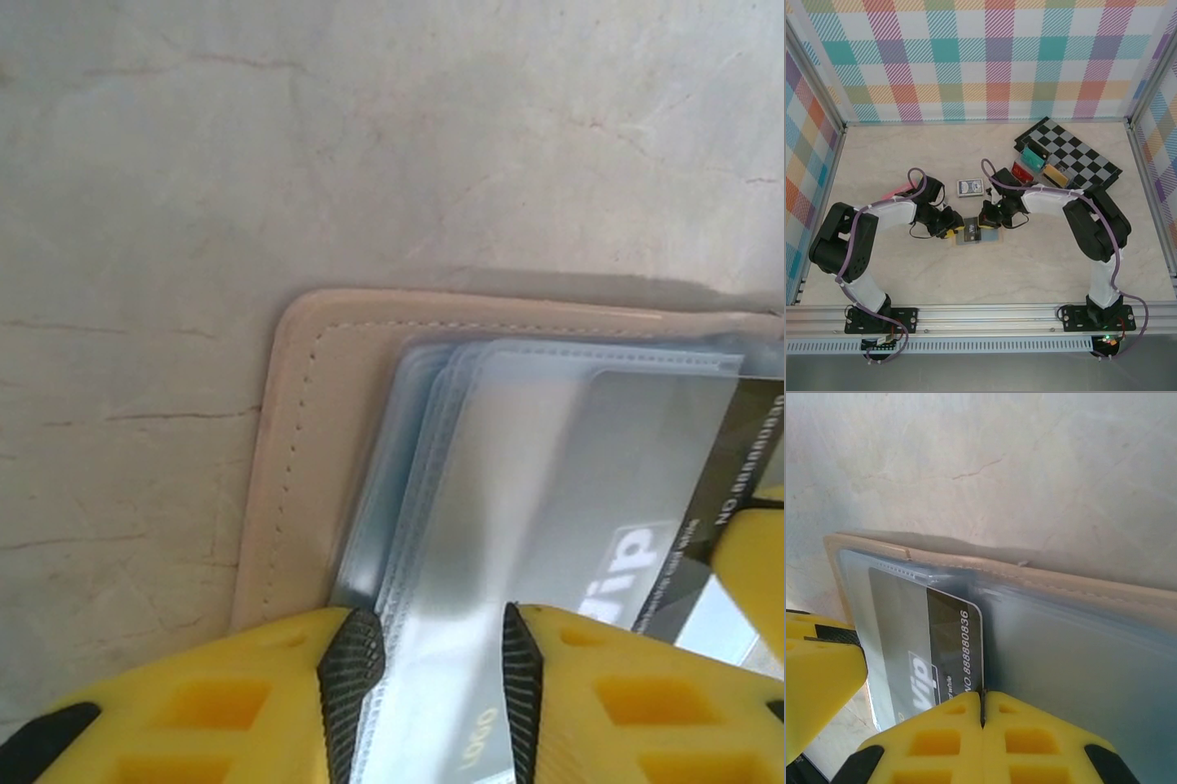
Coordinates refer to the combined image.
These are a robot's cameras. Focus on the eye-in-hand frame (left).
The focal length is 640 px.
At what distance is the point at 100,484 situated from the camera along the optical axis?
0.067m

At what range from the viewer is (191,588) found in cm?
7.9

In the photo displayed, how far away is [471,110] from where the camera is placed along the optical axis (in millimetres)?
68

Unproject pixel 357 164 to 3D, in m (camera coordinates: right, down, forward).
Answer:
(-0.003, -0.023, 0.064)

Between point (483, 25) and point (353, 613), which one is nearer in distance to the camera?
point (483, 25)

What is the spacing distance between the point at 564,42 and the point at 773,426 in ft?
0.273

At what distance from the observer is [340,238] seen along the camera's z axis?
0.067 metres

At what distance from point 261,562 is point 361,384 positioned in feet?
0.088

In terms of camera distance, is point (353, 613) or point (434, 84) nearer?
point (434, 84)

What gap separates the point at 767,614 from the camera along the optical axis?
0.370 ft

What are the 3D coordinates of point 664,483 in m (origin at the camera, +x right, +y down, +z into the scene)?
(0.047, 0.016, 0.107)

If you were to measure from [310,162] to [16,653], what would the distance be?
6.1cm

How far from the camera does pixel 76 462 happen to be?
64 mm

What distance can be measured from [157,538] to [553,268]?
0.059 m

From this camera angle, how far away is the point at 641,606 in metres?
0.125

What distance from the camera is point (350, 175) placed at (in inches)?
2.54
